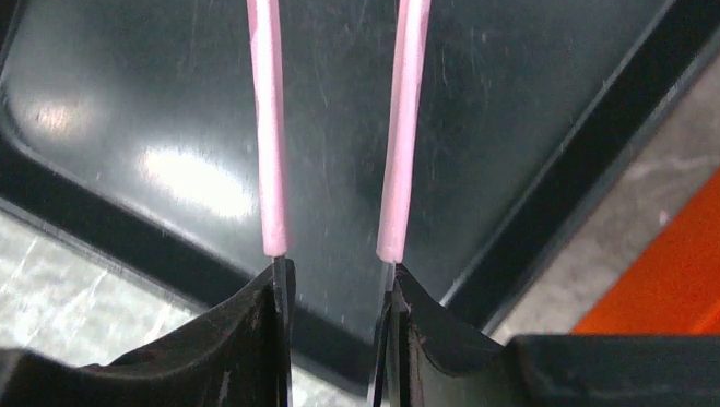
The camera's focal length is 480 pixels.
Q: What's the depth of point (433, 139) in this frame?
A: Approx. 19.4cm
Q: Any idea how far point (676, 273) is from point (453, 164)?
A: Approx. 9.6cm
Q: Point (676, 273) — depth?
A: Approx. 18.3cm
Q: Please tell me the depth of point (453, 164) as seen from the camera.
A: Approx. 19.7cm
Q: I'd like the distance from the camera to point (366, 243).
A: Approx. 20.8cm
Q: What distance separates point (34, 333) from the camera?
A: Approx. 22.6cm
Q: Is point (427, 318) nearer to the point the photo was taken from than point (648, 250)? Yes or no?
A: Yes
